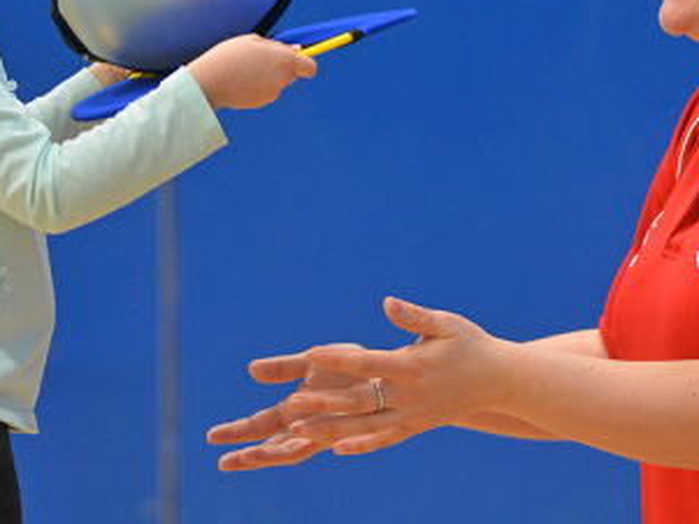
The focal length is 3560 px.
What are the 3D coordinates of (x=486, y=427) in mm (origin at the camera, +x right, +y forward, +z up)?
(124, 3237, -151)

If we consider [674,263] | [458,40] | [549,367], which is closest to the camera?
[549,367]

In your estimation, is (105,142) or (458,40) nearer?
(105,142)

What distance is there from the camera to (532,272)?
25.1 feet

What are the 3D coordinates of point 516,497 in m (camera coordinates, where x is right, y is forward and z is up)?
(0.36, 7.70, -0.51)

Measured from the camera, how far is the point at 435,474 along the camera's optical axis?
7.72 m

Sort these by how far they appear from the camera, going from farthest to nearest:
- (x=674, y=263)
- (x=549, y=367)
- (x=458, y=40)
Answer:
(x=458, y=40)
(x=674, y=263)
(x=549, y=367)

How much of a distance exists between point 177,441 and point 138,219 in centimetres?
50

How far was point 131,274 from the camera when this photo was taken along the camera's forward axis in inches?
308

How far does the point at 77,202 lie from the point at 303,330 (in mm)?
4841

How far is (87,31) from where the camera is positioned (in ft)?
10.1

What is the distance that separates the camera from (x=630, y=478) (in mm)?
7603

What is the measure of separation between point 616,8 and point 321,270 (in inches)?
33.8

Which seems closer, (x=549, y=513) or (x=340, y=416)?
(x=340, y=416)

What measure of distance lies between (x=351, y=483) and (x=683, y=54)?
46.6 inches

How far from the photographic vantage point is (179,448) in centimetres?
784

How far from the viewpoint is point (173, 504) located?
7.86m

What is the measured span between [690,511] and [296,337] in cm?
487

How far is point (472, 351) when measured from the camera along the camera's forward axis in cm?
249

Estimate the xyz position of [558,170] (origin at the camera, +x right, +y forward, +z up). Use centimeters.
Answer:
(45, 765, 20)

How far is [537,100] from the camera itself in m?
7.65

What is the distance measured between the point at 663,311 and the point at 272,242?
4.85m

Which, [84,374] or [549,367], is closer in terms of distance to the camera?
[549,367]
